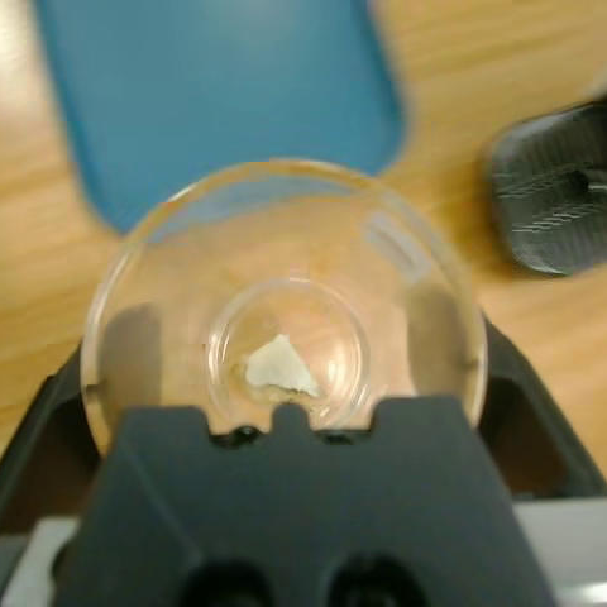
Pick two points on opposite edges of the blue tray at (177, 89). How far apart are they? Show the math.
Actual span ≈ 17.0 cm
Edges: (65, 119), (379, 45)
Span in the image = √((379 − 65)² + (119 − 45)²) = 323 px
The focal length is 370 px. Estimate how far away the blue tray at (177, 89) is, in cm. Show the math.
Distance = focal length × actual span ÷ span in the image = 370 × 17.0 ÷ 323 = 19.5 cm
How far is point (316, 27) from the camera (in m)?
0.202
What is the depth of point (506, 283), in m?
0.209
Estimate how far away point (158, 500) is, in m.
0.046
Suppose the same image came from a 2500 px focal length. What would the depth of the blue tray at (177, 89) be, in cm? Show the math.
Distance = focal length × actual span ÷ span in the image = 2500 × 17.0 ÷ 323 = 131.6 cm
